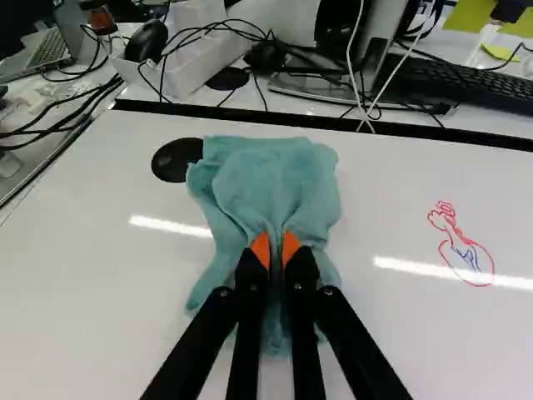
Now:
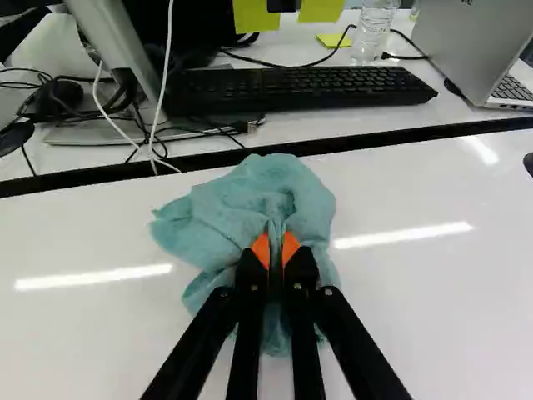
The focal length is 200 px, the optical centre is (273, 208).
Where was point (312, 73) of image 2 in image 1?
[499, 77]
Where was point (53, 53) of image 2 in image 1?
[281, 15]
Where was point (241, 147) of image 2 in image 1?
[440, 125]
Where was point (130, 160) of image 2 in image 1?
[344, 116]
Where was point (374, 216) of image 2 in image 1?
out of view
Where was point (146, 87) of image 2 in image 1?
[384, 58]
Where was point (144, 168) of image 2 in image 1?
[349, 125]
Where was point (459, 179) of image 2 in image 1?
out of view
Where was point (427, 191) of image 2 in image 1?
out of view
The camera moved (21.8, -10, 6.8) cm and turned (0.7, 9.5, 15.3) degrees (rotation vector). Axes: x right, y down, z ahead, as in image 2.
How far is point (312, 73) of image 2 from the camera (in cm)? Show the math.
Same point in image 1: (499, 77)
Lens distortion: too large to triangulate
Depth by eye ≈ 35.5 cm
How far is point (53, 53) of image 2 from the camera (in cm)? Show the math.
Same point in image 1: (281, 15)
Lens distortion: too large to triangulate
Depth by eye ≈ 31.2 cm
